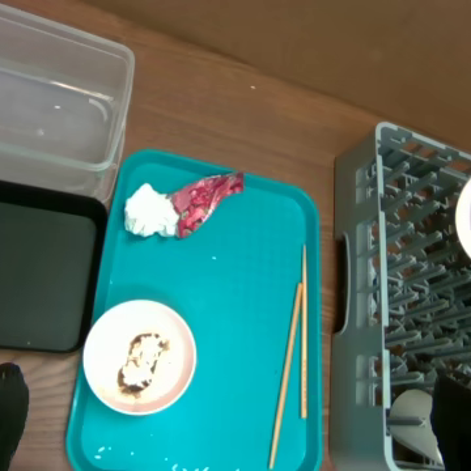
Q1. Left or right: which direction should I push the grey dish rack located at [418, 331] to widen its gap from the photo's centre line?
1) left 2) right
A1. 2

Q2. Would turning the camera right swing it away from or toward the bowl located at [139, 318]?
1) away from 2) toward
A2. 1

